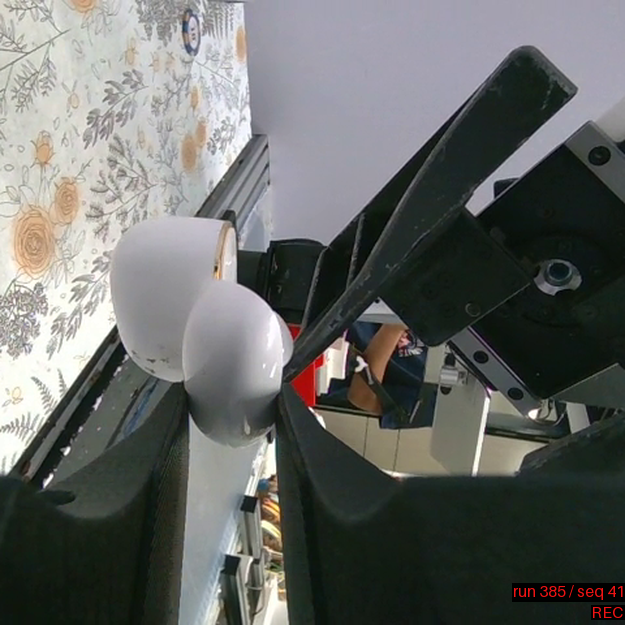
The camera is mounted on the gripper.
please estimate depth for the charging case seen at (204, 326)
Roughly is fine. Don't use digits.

Twelve centimetres

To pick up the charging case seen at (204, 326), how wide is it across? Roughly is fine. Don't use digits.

Two centimetres

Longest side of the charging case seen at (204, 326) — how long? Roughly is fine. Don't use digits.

Four centimetres

